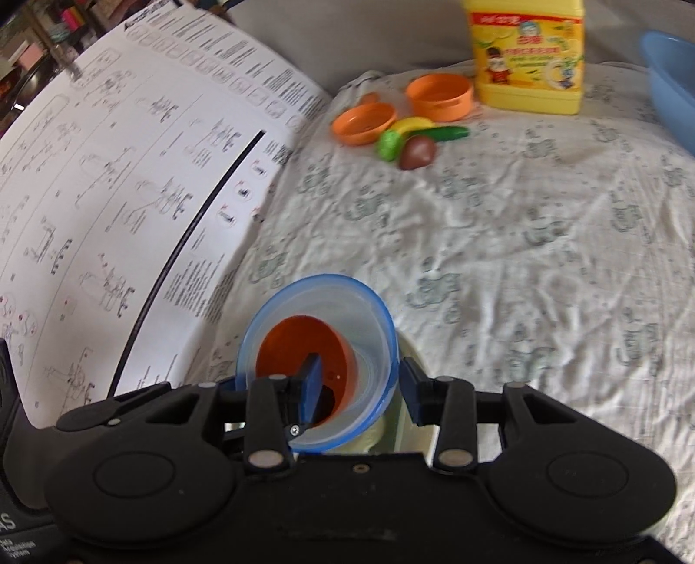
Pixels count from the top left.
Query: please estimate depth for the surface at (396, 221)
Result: It's roughly 13.0 inches from the lens.
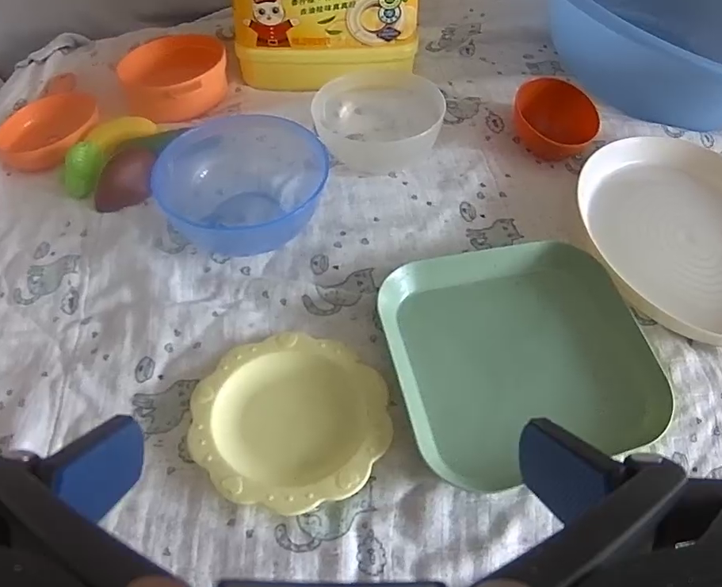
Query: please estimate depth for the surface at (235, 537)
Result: It's roughly 9.7 inches from the lens.
